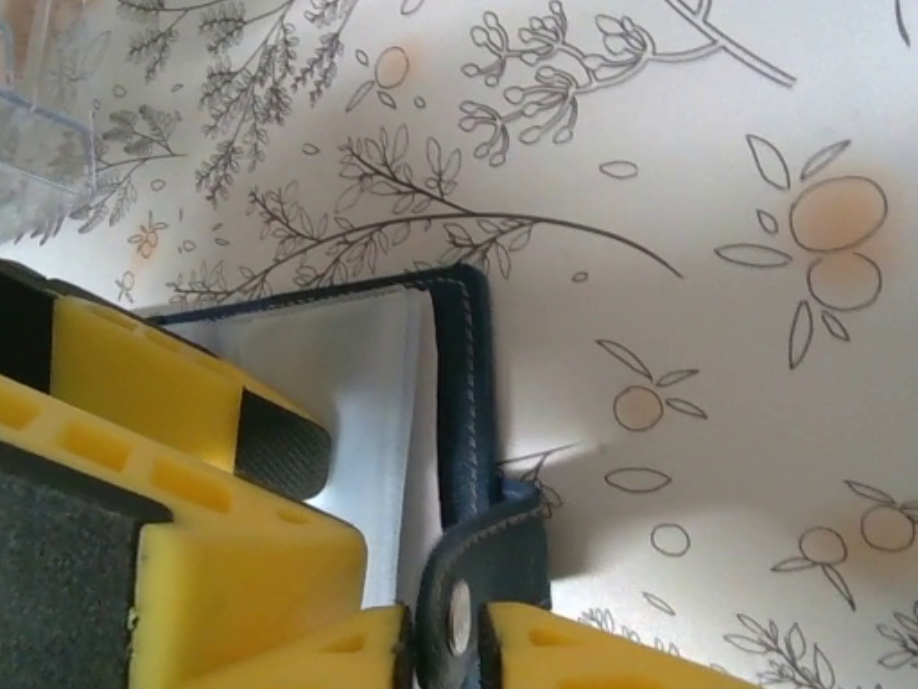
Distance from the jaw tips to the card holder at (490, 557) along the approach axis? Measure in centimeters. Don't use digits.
two centimetres
